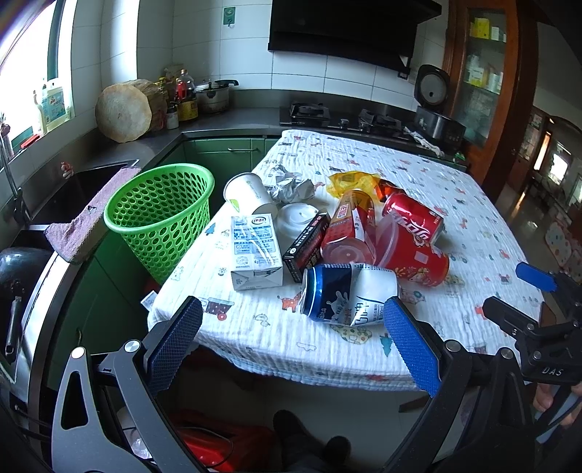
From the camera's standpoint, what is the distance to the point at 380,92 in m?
1.20

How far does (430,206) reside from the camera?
47.8 cm

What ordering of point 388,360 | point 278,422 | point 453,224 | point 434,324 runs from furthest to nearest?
point 278,422
point 453,224
point 434,324
point 388,360

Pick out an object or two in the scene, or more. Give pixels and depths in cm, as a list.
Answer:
- dented blue-and-white can [350, 298]: 23.6 cm

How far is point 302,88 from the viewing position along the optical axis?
119.5cm

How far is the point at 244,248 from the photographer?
0.28 metres

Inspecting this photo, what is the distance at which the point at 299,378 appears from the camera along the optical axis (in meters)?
0.27

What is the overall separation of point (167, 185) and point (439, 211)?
2.329 feet

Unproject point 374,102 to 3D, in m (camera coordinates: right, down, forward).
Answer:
(0.544, -0.884, 1.245)

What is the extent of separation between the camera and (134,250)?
0.40 meters

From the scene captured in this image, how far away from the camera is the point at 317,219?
0.34 metres

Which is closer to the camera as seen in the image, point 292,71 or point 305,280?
point 305,280

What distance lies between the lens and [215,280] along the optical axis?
289 millimetres

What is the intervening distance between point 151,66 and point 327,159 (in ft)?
3.60

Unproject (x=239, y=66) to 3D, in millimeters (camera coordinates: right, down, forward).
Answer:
(-325, -1025, 1059)

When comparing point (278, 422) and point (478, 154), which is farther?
point (478, 154)

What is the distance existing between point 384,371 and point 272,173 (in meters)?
0.47

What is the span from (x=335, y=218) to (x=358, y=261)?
75 millimetres
